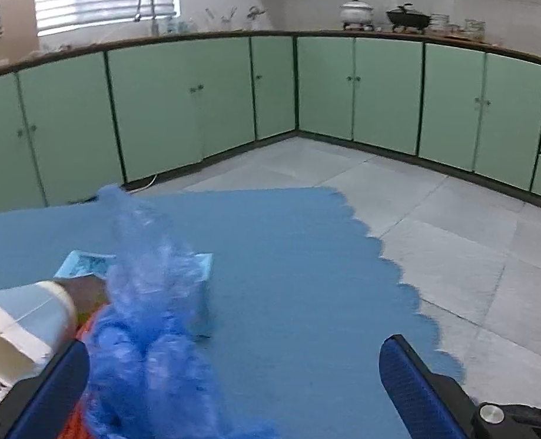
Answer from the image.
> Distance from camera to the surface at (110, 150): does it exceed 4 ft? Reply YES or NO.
YES
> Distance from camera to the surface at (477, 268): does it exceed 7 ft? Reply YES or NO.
NO
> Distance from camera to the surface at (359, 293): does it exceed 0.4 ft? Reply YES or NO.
YES
